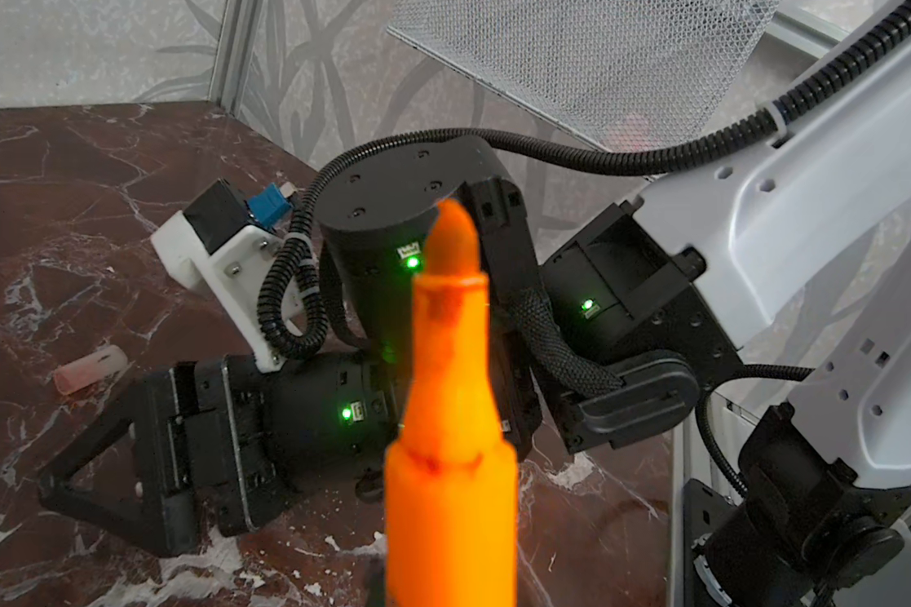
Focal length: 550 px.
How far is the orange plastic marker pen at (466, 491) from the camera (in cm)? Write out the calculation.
Physical size ≈ 1.4 cm
Edges: (385, 491), (516, 491)
Apparent size = 516 - 385 = 131 px
Distance from the camera = focal length * physical size / apparent size = 550 * 1.4 / 131 = 5.9 cm
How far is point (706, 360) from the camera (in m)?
0.230
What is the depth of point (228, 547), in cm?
29.0
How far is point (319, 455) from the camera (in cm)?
23.1
